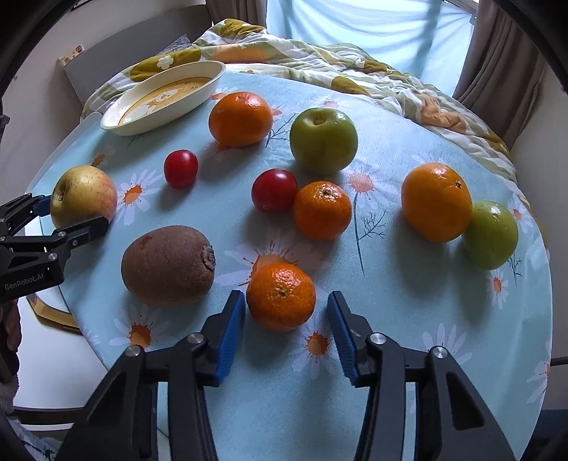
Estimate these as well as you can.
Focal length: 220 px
Which has the lower depth value, the spot at pixel (x=418, y=382) or the spot at pixel (x=305, y=103)? The spot at pixel (x=418, y=382).
Please estimate how far the spot at pixel (x=194, y=288) lies from the spot at pixel (x=305, y=103). A rough figure will do. Approximately 24 cm.
Camera-to-spot at pixel (x=194, y=288) range? A rough figure will do. Approximately 11 cm.
In this image, which is closer: the spot at pixel (x=179, y=295) or the spot at pixel (x=403, y=103)? The spot at pixel (x=179, y=295).
What is the distance between the camera and the spot at pixel (x=139, y=183)? A rough figure will do. Approximately 17 cm.
If you measured straight from the spot at pixel (x=164, y=268) to the spot at pixel (x=418, y=382) with a ruler, what would you get? A rough figure will do. Approximately 13 cm.
